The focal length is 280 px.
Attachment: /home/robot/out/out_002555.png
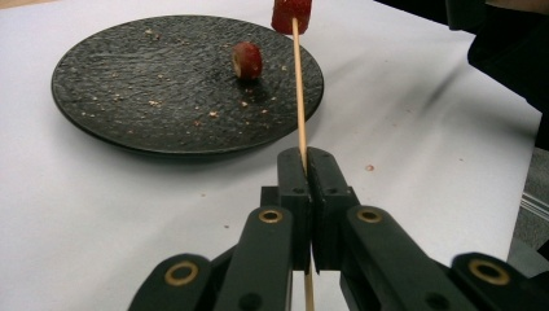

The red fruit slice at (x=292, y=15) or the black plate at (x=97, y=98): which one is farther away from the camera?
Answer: The black plate.
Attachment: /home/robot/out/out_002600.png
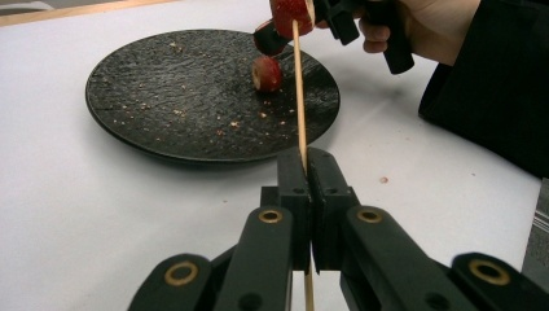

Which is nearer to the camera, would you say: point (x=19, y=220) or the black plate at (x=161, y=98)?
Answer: Point (x=19, y=220).
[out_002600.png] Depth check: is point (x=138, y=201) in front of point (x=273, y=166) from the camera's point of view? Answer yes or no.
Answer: Yes.
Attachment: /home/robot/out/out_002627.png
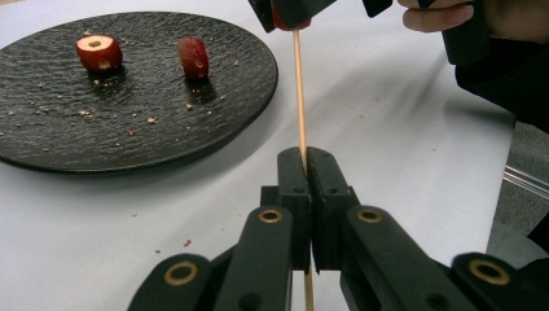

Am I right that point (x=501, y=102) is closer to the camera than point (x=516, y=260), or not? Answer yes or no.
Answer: Yes.
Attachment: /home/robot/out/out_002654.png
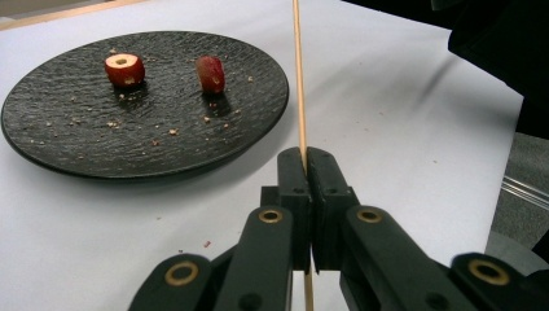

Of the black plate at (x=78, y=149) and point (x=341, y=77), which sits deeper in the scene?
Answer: Point (x=341, y=77).
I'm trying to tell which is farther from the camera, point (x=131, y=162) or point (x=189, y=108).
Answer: Point (x=189, y=108).
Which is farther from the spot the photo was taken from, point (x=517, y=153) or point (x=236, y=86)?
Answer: Point (x=517, y=153).
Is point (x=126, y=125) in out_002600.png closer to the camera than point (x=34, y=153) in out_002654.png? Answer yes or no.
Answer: No.
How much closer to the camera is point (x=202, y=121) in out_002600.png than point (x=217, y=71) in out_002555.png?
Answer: 3.5 centimeters.
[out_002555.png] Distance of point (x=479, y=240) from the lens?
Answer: Roughly 17.3 centimeters.
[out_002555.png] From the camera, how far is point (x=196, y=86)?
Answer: Roughly 23.5 centimeters.
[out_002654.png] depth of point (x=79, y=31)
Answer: Roughly 33.5 centimeters.
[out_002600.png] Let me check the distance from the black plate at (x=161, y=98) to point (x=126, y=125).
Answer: Roughly 5.1 centimeters.
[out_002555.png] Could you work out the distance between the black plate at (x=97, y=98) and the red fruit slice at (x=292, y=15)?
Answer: Roughly 14.7 centimeters.
